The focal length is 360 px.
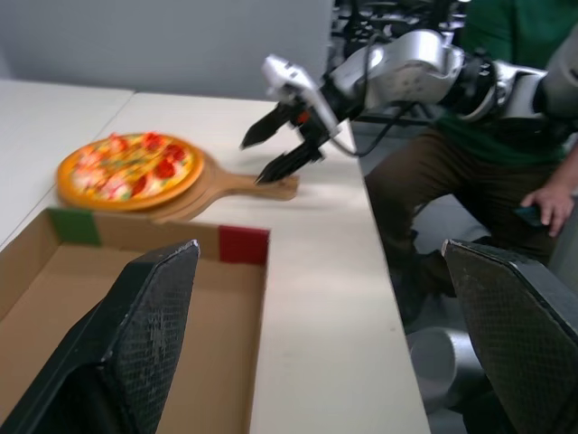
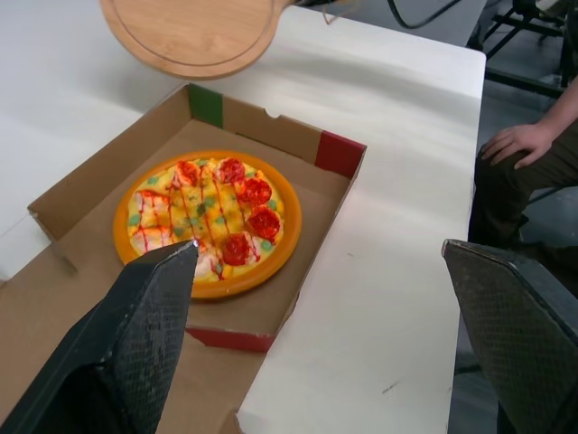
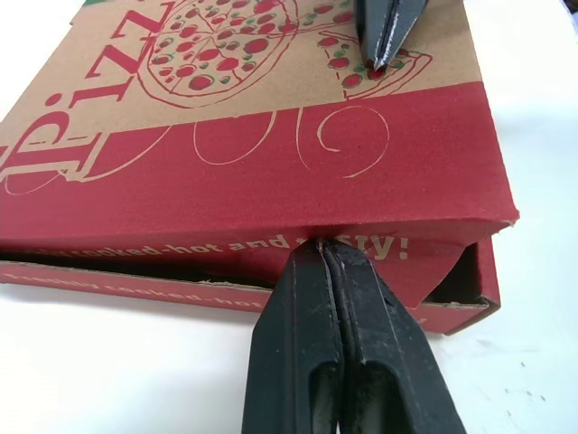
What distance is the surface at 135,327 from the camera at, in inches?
Somewhere near 6.5 inches.
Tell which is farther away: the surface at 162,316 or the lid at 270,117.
The surface at 162,316 is further away.
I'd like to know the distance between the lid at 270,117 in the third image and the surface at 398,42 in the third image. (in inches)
About 1.8 inches.
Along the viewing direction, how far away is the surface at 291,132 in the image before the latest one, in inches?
Roughly 14.8 inches.
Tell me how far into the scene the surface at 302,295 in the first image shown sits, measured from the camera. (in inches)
That's 13.1 inches.
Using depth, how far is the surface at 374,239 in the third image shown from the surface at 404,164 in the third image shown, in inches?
approx 0.8 inches
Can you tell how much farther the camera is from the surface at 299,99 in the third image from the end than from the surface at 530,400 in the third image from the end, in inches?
Around 12.3 inches, I think.
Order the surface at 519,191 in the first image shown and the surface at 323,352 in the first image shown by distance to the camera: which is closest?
It's the surface at 323,352 in the first image shown.
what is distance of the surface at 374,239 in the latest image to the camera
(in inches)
Looks like 3.7 inches.
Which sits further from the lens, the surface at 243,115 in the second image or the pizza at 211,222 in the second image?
the surface at 243,115 in the second image
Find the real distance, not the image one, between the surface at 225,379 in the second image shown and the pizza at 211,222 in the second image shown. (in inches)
Around 5.1 inches.
